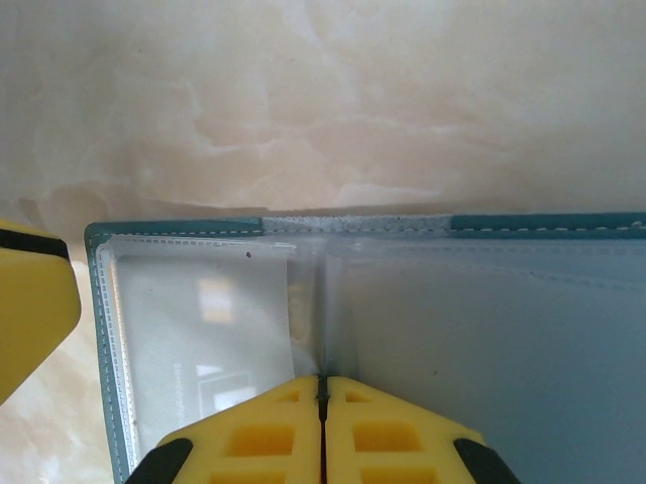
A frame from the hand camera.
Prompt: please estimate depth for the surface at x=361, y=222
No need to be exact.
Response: 9 cm

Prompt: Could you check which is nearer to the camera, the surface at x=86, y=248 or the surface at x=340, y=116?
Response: The surface at x=340, y=116

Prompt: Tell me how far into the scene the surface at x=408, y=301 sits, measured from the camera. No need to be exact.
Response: 8 cm

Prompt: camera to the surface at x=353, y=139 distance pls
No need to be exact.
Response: 8 cm

